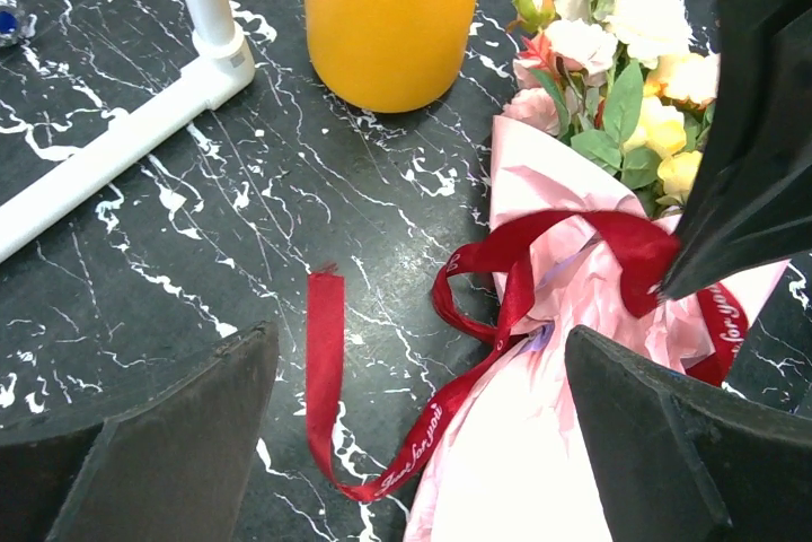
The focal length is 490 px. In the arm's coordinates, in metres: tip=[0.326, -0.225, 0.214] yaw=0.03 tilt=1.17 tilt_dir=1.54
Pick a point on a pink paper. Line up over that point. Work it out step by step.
Pink paper: at (508, 484)
Going straight down, the gripper lands at: (381, 381)
Offset right in the picture ≈ 0.067 m
Offset up in the picture ≈ -0.060 m
Picture right, in the arm's axes = (cos(yaw), sin(yaw)) = (cos(0.03), sin(0.03)) = (1.000, 0.030)
Picture up, in the arm's axes = (-sin(yaw), cos(yaw)) = (-0.030, 1.000)
Move = offset right · picture right + offset up · picture up = 0.067 · (1.000, 0.030) + (-0.060) · (-0.030, 1.000) = (0.069, -0.058) m
Goal = tip + move = (0.326, -0.225) + (0.069, -0.058) = (0.395, -0.283) m
Distance to move = √(0.069² + (-0.058)²) = 0.090 m
Lined up to begin with (within 0.02 m)? 0.090 ≥ 0.02, so no
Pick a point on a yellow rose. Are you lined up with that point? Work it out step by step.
Yellow rose: at (677, 172)
Going straight down, the gripper lands at: (381, 381)
Offset right in the picture ≈ 0.194 m
Offset up in the picture ≈ 0.137 m
Picture right, in the arm's axes = (cos(yaw), sin(yaw)) = (cos(0.03), sin(0.03)) = (1.000, 0.030)
Picture up, in the arm's axes = (-sin(yaw), cos(yaw)) = (-0.030, 1.000)
Move = offset right · picture right + offset up · picture up = 0.194 · (1.000, 0.030) + 0.137 · (-0.030, 1.000) = (0.190, 0.143) m
Goal = tip + move = (0.326, -0.225) + (0.190, 0.143) = (0.516, -0.082) m
Distance to move = √(0.190² + 0.143²) = 0.238 m
Lined up (within 0.02 m)? 0.238 ≥ 0.02, so no
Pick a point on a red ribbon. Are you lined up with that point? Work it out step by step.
Red ribbon: at (644, 247)
Going straight down, the gripper lands at: (381, 381)
Offset right in the picture ≈ 0.098 m
Offset up in the picture ≈ 0.043 m
Picture right, in the arm's axes = (cos(yaw), sin(yaw)) = (cos(0.03), sin(0.03)) = (1.000, 0.030)
Picture up, in the arm's axes = (-sin(yaw), cos(yaw)) = (-0.030, 1.000)
Move = offset right · picture right + offset up · picture up = 0.098 · (1.000, 0.030) + 0.043 · (-0.030, 1.000) = (0.097, 0.046) m
Goal = tip + move = (0.326, -0.225) + (0.097, 0.046) = (0.423, -0.179) m
Distance to move = √(0.097² + 0.046²) = 0.107 m
Lined up (within 0.02 m)? 0.107 ≥ 0.02, so no
